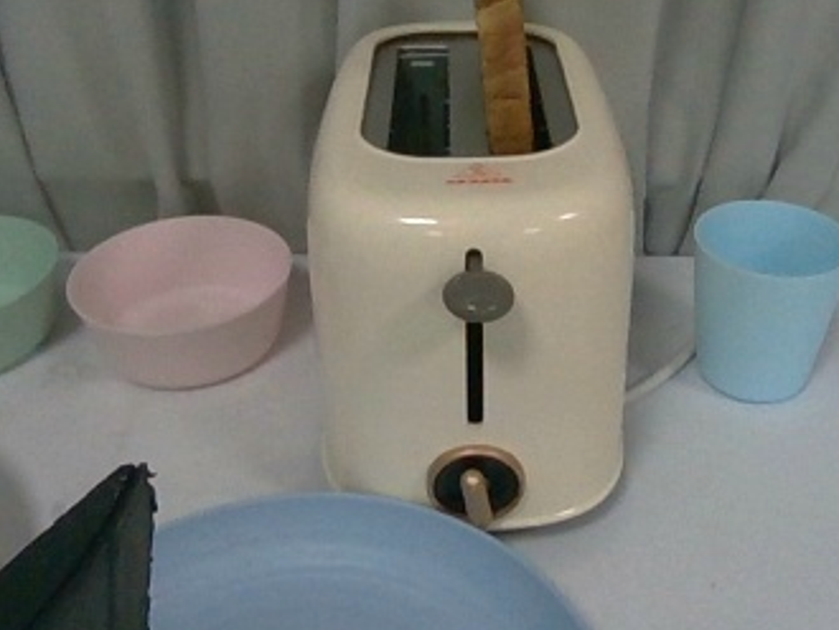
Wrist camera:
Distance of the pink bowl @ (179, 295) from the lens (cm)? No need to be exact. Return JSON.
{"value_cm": 59}
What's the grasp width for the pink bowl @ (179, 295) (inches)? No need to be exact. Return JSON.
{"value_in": 4}
